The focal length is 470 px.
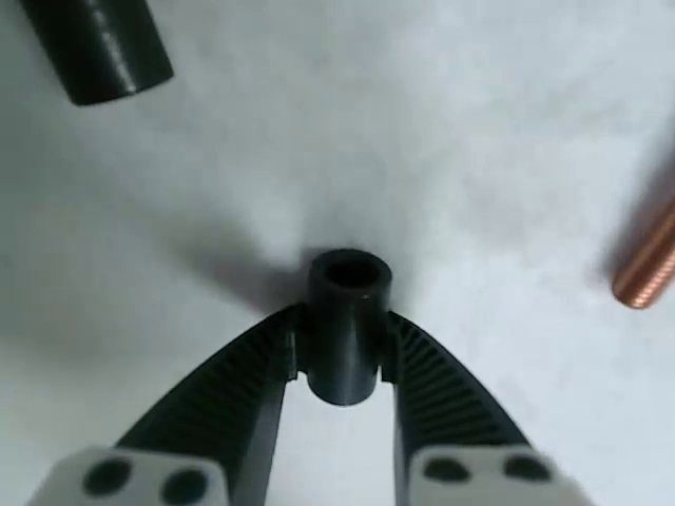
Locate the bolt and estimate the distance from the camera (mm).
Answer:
(645, 269), 130 mm

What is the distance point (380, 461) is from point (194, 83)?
0.510 ft

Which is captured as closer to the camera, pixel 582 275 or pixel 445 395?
pixel 445 395

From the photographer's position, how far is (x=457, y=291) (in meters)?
0.145

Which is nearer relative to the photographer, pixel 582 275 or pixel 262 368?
pixel 262 368

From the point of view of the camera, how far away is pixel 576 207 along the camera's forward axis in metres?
0.128

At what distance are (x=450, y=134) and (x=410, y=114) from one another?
0.011 m

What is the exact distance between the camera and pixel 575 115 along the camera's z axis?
11.4 centimetres

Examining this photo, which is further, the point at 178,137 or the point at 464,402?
the point at 178,137

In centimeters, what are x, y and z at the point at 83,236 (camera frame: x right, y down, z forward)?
(-7.6, -0.5, 13.8)

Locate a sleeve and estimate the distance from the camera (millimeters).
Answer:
[348,317], 120 millimeters

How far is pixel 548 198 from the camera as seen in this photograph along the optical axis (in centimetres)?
12.7

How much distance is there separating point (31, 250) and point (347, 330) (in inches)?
3.86

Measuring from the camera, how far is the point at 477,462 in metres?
0.076

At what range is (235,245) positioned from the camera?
13.9 cm

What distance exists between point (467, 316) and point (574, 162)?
2.20 inches

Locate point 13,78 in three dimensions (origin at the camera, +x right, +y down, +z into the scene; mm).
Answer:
(-80, -42, 114)

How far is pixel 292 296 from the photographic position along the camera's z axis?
149mm

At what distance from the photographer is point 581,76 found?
109 millimetres
